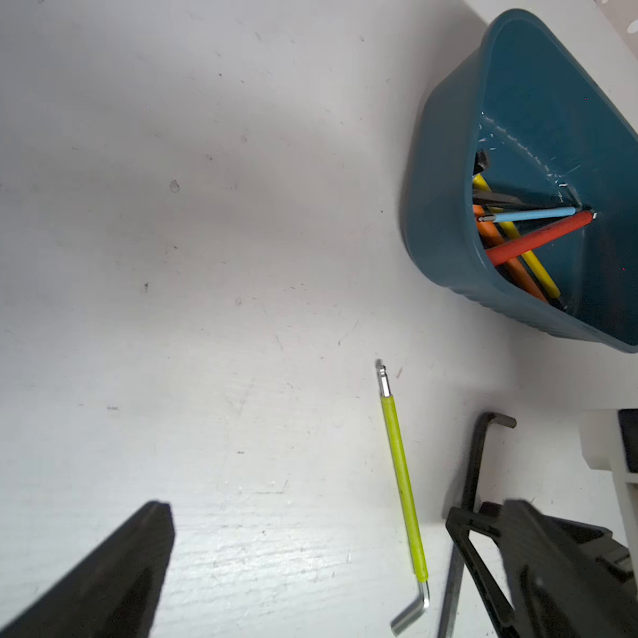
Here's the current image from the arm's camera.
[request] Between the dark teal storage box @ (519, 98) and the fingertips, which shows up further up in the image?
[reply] the dark teal storage box @ (519, 98)
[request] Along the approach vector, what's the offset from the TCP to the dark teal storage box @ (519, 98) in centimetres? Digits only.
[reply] 23.3
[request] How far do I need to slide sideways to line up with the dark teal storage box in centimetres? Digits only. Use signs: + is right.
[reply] 13.2
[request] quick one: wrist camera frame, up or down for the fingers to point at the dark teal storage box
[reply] up
